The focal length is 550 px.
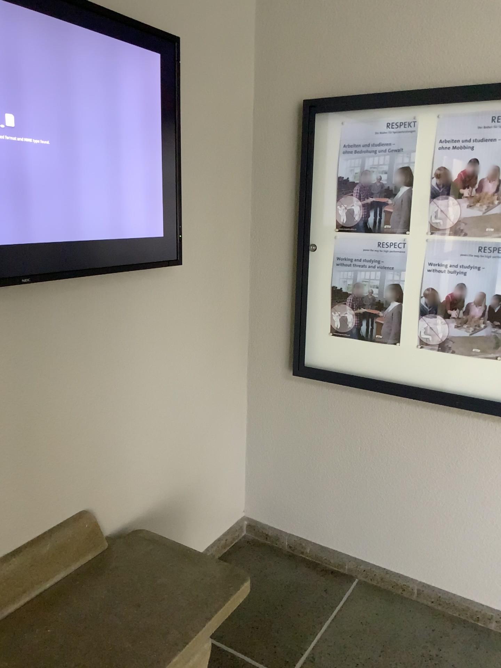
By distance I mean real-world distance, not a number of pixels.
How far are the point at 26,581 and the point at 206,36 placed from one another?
1.92 meters

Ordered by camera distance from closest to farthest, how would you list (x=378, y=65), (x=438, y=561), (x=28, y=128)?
(x=28, y=128) → (x=378, y=65) → (x=438, y=561)

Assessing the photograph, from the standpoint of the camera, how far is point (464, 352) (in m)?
2.05

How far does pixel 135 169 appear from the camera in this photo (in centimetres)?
173

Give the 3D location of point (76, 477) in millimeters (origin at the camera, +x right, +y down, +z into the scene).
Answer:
(-563, 489, 1796)

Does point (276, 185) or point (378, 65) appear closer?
point (378, 65)

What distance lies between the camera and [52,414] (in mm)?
1680

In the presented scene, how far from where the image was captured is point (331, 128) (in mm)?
2160

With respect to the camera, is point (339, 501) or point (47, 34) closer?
point (47, 34)

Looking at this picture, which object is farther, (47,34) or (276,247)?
(276,247)

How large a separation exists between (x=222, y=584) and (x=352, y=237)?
1355 millimetres

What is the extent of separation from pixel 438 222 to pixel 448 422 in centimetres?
77

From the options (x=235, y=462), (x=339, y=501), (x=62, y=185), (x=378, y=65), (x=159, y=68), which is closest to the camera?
(x=62, y=185)

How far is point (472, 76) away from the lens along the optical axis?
73.7 inches

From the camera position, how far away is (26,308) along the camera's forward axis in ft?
5.06

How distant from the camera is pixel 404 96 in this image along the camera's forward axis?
1.99 m

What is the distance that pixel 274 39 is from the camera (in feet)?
7.37

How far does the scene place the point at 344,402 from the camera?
2.37 metres

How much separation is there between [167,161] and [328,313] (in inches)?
36.0

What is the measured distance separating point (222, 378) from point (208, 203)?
2.51 feet

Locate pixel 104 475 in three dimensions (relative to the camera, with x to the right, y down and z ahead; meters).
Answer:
(-0.50, 0.51, 1.91)

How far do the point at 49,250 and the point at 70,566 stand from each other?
3.25 feet

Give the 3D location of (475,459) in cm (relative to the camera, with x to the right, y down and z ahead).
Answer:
(86, 50, 211)
